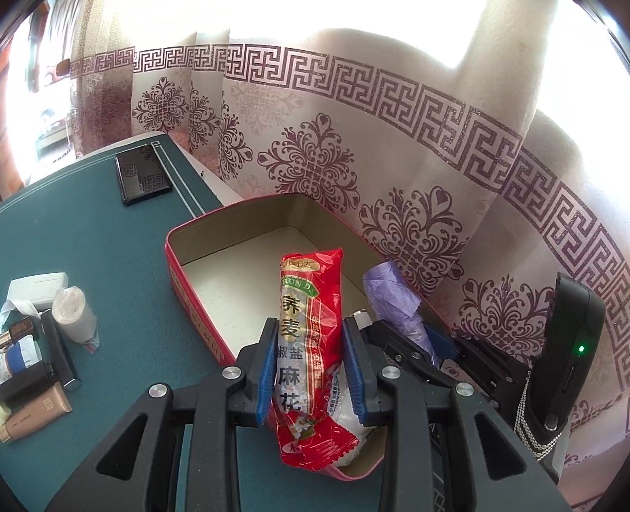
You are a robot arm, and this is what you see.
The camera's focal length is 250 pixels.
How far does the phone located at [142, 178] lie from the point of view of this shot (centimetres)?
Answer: The camera is 29.3 cm from the phone located at [142, 178].
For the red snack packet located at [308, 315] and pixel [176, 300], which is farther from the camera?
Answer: Pixel [176, 300] is deeper.
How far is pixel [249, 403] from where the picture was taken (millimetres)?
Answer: About 65 mm.
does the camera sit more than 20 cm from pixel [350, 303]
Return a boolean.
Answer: True
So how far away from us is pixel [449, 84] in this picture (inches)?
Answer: I'd say 5.3 in.
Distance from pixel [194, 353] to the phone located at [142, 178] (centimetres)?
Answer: Close to 27.3 cm.
